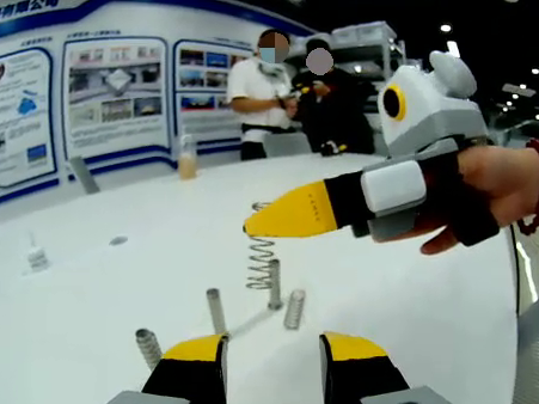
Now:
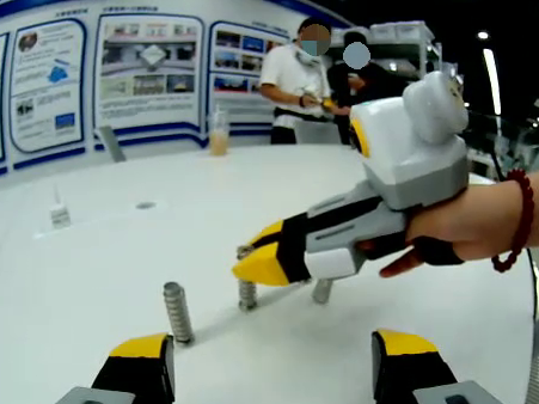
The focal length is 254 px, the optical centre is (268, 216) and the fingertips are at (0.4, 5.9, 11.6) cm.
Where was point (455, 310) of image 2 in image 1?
[433, 314]
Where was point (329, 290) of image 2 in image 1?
[300, 313]
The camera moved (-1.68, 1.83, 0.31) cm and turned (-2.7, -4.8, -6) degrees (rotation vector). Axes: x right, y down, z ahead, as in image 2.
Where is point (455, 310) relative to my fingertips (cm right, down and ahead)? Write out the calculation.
In image 1: (433, 314)
Lens distortion: too large to triangulate
Depth by eye: about 20.5 cm
Right of the camera: about 20.3 cm
Down from the camera: about 10.2 cm
Offset = (right, down, depth) - fingertips = (20.3, 10.2, 20.5) - (0.4, 5.9, 11.6) = (19.9, 4.3, 8.9) cm
Would the fingertips close on that exact spot? no
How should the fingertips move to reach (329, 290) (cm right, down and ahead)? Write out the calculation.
In image 1: (300, 313)
Lens distortion: too large to triangulate
Depth by eye: about 24.3 cm
Right of the camera: about 6.2 cm
Down from the camera: about 7.5 cm
Offset = (right, down, depth) - fingertips = (6.2, 7.5, 24.3) - (0.4, 5.9, 11.6) = (5.8, 1.6, 12.7) cm
Would the fingertips close on that exact spot? no
